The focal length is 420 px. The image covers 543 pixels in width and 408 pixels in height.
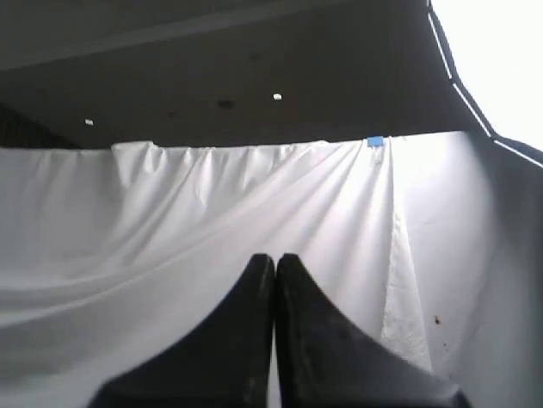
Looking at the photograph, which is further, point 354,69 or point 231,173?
point 354,69

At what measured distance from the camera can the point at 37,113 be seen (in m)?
3.42

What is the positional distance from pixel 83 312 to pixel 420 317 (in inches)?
40.14

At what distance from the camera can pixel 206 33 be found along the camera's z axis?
241.5cm

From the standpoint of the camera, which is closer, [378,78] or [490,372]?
[490,372]

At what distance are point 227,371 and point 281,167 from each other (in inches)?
49.83

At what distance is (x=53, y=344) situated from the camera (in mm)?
1376

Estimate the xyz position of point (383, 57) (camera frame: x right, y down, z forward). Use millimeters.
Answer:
(663, -871, 2499)

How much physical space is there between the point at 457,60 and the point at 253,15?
134.9cm

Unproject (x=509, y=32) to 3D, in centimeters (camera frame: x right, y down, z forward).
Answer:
(56.5, -40.7, 100.2)

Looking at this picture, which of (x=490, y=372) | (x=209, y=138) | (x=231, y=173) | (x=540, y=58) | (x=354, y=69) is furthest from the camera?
(x=209, y=138)

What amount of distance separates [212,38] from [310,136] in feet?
4.18

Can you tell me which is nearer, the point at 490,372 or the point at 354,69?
the point at 490,372

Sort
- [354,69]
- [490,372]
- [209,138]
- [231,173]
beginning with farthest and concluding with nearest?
[209,138] > [354,69] > [231,173] > [490,372]

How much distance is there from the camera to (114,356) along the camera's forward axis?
132.5 cm

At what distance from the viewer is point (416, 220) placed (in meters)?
1.21

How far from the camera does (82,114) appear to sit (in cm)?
337.4

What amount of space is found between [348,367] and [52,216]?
1608mm

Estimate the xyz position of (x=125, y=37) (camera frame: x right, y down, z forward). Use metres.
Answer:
(-0.890, -1.014, 2.559)

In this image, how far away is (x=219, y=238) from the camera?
132.6 centimetres

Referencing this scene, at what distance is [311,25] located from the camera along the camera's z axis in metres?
2.31

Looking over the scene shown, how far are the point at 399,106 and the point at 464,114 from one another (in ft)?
5.62

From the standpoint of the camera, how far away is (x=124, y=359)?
1.32 meters
